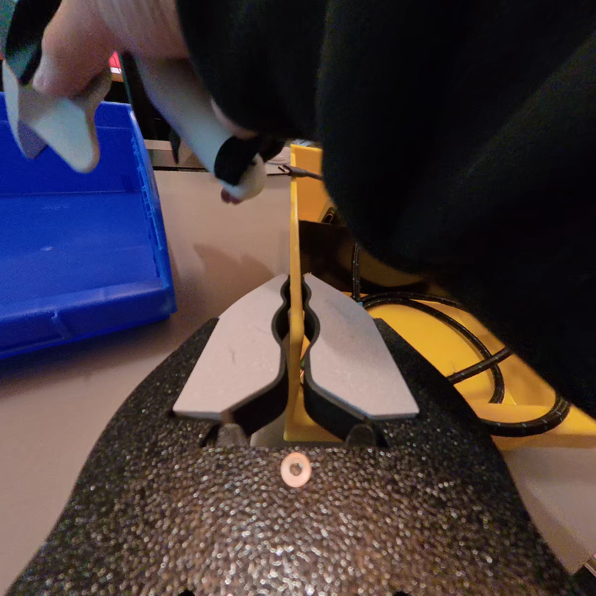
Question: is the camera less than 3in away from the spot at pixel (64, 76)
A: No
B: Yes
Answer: A

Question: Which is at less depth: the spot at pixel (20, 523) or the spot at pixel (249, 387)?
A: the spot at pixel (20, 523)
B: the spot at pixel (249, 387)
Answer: B

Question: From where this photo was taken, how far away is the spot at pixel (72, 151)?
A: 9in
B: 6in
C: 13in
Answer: B

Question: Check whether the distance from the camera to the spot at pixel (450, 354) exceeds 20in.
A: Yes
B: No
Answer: B

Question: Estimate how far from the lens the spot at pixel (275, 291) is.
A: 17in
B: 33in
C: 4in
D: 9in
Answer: C

